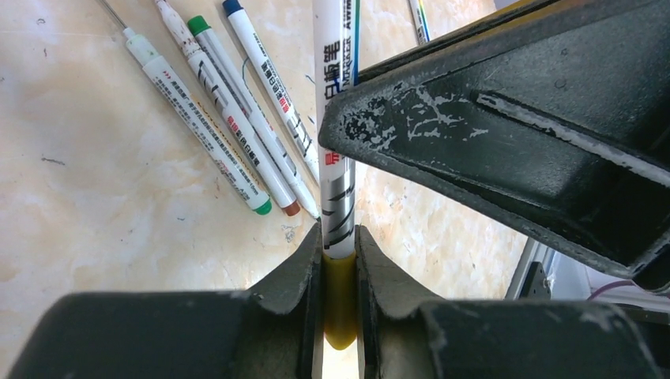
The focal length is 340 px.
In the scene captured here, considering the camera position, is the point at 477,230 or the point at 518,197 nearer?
the point at 518,197

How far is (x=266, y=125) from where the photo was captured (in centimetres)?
19.2

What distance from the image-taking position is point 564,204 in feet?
0.276

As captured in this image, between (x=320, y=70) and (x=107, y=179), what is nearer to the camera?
(x=320, y=70)

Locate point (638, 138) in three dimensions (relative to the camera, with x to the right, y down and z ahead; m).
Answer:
(0.067, -0.011, 0.076)

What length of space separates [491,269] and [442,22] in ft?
0.932

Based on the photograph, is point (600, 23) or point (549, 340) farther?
point (600, 23)

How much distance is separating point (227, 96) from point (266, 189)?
0.183 ft

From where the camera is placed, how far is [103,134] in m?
0.147

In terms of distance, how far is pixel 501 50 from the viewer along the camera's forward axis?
0.069 metres

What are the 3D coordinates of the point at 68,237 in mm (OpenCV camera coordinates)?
(-110, 19, 136)

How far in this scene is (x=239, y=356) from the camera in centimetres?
3.6

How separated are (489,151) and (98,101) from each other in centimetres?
15.8

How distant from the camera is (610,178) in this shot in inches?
3.15

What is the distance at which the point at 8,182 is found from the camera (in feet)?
0.411

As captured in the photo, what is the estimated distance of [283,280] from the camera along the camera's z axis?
0.282 ft
